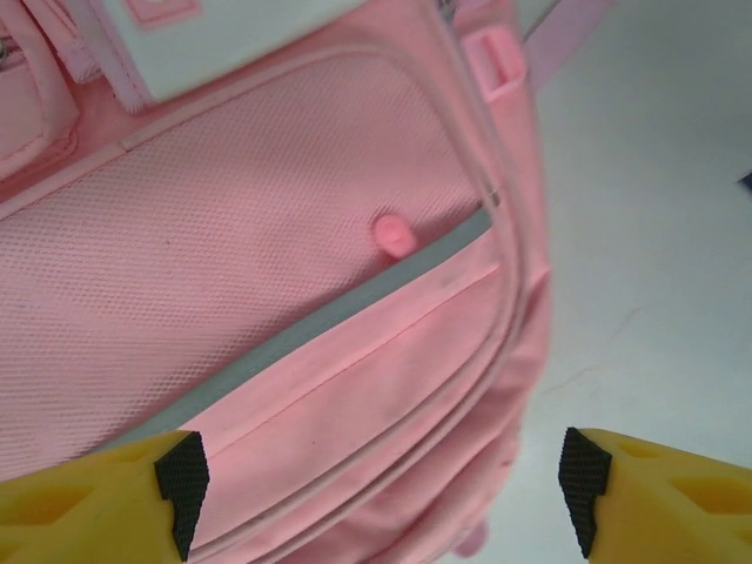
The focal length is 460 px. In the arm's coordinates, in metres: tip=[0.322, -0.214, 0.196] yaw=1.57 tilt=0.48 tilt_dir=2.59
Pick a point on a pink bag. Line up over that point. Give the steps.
Pink bag: at (273, 252)
Going straight down, the gripper lands at: (322, 363)
Offset right in the picture ≈ -0.017 m
Offset up in the picture ≈ 0.044 m
Picture right, in the arm's axes = (cos(yaw), sin(yaw)) = (cos(1.57), sin(1.57)) = (0.001, 1.000)
Picture up, in the arm's axes = (-sin(yaw), cos(yaw)) = (-1.000, 0.001)
Move = offset right × picture right + offset up × picture up = -0.017 × (0.001, 1.000) + 0.044 × (-1.000, 0.001) = (-0.044, -0.017) m
Goal = tip + move = (0.322, -0.214) + (-0.044, -0.017) = (0.278, -0.231) m
Length of the move = √((-0.044)² + (-0.017)²) = 0.047 m
Lined up before the move (within 0.02 m)? 0.047 ≥ 0.02, so no
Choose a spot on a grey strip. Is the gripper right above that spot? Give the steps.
Grey strip: at (247, 367)
Going straight down, the gripper lands at: (322, 363)
Offset right in the picture ≈ -0.028 m
Offset up in the picture ≈ 0.001 m
Picture right, in the arm's axes = (cos(yaw), sin(yaw)) = (cos(1.57), sin(1.57)) = (0.001, 1.000)
Picture up, in the arm's axes = (-sin(yaw), cos(yaw)) = (-1.000, 0.001)
Move = offset right × picture right + offset up × picture up = -0.028 × (0.001, 1.000) + 0.001 × (-1.000, 0.001) = (-0.001, -0.028) m
Goal = tip + move = (0.322, -0.214) + (-0.001, -0.028) = (0.321, -0.242) m
Length of the move = √((-0.001)² + (-0.028)²) = 0.028 m
Lined up (within 0.02 m)? 0.028 ≥ 0.02, so no
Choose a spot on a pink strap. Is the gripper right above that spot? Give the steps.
Pink strap: at (572, 20)
Going straight down, the gripper lands at: (322, 363)
Offset right in the picture ≈ 0.173 m
Offset up in the picture ≈ 0.191 m
Picture right, in the arm's axes = (cos(yaw), sin(yaw)) = (cos(1.57), sin(1.57)) = (0.001, 1.000)
Picture up, in the arm's axes = (-sin(yaw), cos(yaw)) = (-1.000, 0.001)
Move = offset right × picture right + offset up × picture up = 0.173 × (0.001, 1.000) + 0.191 × (-1.000, 0.001) = (-0.191, 0.173) m
Goal = tip + move = (0.322, -0.214) + (-0.191, 0.173) = (0.131, -0.041) m
Length of the move = √((-0.191)² + 0.173²) = 0.258 m
Lined up (within 0.02 m)? 0.258 ≥ 0.02, so no
